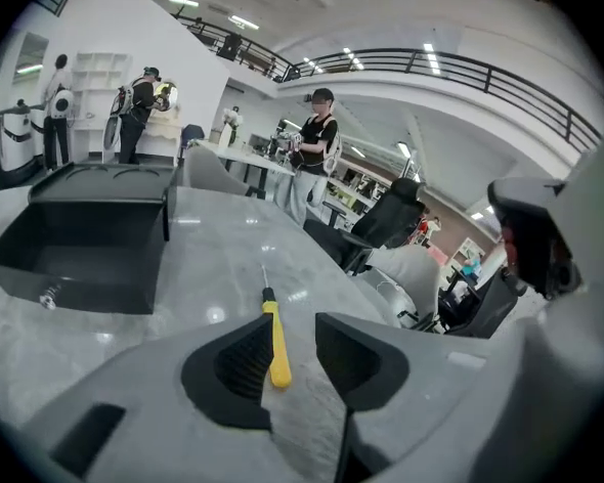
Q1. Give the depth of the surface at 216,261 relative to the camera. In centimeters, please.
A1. About 22.1 cm

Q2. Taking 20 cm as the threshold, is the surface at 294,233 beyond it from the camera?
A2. Yep

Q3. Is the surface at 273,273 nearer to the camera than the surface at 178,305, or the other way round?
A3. The surface at 178,305

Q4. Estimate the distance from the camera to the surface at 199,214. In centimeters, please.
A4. About 29.0 cm

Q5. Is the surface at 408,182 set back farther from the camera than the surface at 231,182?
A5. Yep

